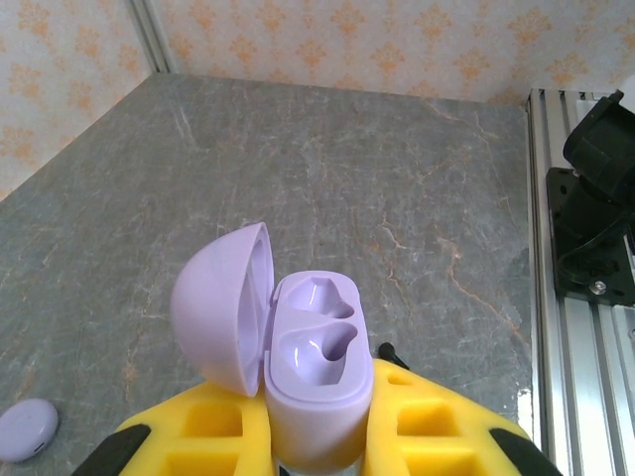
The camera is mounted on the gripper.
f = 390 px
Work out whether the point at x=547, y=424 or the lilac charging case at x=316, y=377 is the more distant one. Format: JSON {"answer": "point at x=547, y=424"}
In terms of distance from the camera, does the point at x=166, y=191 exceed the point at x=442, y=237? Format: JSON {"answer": true}
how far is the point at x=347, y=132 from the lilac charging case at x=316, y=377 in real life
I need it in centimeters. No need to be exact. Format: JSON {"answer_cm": 57}
